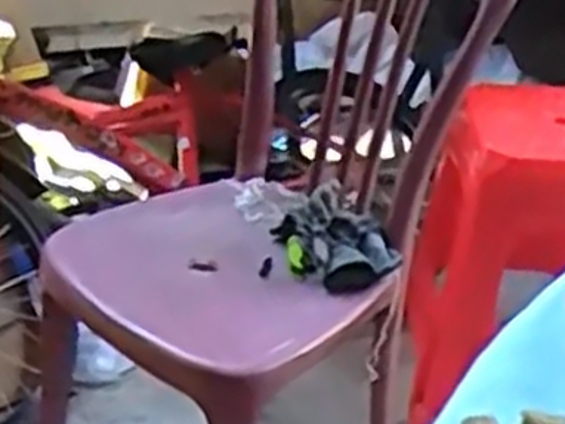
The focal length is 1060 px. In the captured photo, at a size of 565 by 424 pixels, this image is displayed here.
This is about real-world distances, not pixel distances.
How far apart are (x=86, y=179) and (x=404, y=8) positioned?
126.8 cm

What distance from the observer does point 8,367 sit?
181.8cm

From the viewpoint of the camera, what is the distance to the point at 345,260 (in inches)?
52.40

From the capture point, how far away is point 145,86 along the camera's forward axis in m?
2.421

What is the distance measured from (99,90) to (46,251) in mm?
1609

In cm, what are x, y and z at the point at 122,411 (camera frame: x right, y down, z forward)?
(-26.9, 33.6, 181.8)

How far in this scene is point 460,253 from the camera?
1742mm

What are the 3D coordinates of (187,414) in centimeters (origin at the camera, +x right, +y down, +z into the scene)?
(-15.4, 32.8, 174.7)

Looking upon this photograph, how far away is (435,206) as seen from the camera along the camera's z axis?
2009 mm

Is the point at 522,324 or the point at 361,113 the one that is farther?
the point at 361,113

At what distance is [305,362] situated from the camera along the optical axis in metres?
1.235

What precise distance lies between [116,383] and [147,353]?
2.241ft

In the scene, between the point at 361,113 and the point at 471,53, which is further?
the point at 361,113

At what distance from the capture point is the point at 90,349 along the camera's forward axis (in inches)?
77.96

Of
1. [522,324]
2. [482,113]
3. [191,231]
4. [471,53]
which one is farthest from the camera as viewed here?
[482,113]

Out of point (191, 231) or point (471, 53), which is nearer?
point (471, 53)

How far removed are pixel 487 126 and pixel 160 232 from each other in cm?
57.5

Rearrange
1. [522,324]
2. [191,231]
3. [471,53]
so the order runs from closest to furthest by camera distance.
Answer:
[522,324] < [471,53] < [191,231]

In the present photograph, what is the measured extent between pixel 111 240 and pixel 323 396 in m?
0.457

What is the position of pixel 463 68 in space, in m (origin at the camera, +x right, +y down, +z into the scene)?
(0.222, -0.176, 1.289)

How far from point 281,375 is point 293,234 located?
253 mm

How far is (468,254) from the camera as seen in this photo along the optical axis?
1.720 metres

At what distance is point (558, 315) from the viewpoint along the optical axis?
0.565m
